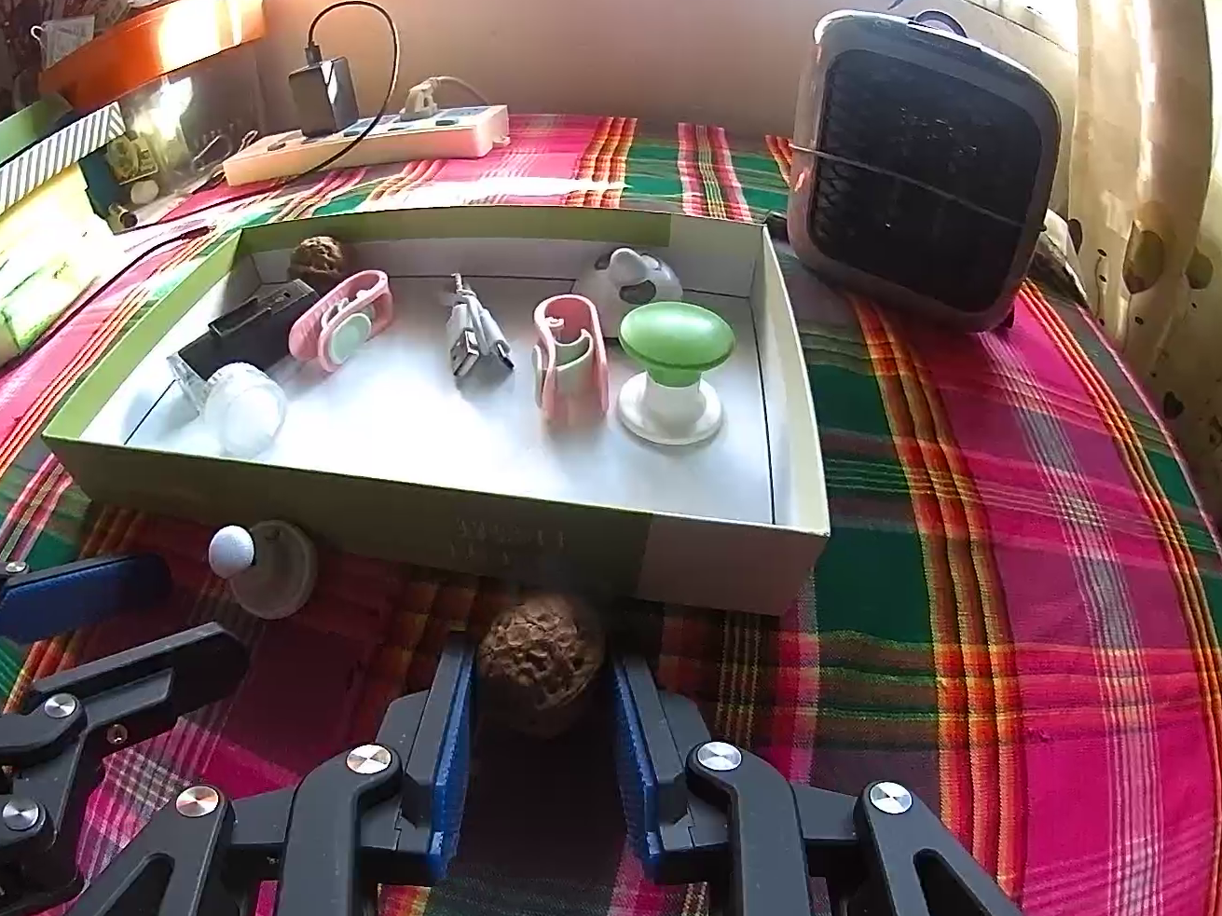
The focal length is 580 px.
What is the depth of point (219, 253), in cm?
22.0
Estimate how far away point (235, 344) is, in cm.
19.2
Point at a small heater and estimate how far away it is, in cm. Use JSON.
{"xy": [925, 143], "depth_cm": 15.1}
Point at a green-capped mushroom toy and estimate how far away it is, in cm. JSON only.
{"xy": [677, 340], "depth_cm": 14.8}
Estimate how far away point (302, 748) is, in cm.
11.9
